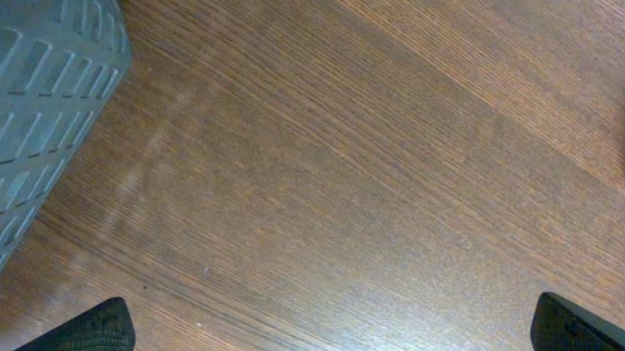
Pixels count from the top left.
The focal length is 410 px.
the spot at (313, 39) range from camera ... 32.2 centimeters
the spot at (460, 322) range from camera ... 35.3 centimeters
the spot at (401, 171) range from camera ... 33.7 centimeters
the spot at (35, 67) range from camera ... 17.7 centimeters
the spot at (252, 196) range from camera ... 33.2 centimeters
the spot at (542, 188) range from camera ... 34.6 centimeters
